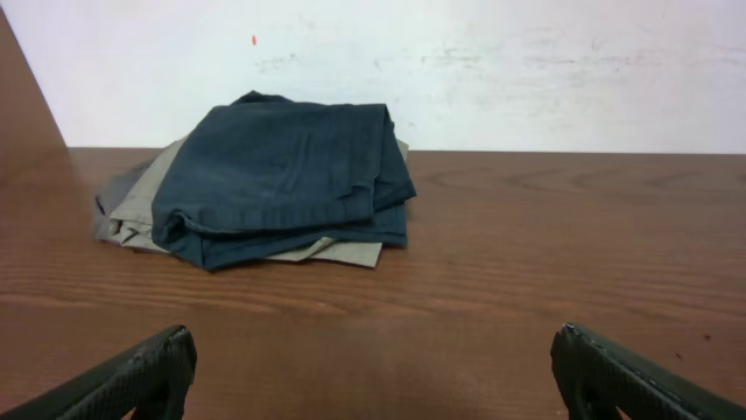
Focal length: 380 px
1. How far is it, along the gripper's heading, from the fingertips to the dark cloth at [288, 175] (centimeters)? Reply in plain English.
Along the gripper's pointing direction, the dark cloth at [288, 175] lies ahead of the fingertips by 31.8 centimeters.
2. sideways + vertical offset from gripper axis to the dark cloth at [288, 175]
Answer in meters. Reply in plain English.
Aligning the claw with the dark cloth at [288, 175] in the end effector's frame takes 0.095 meters left and 0.077 meters down.
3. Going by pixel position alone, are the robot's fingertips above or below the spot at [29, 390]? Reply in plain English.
The robot's fingertips appear above the spot at [29, 390] in the frame.
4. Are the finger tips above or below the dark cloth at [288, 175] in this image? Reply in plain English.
In the image, the finger tips are below the dark cloth at [288, 175].
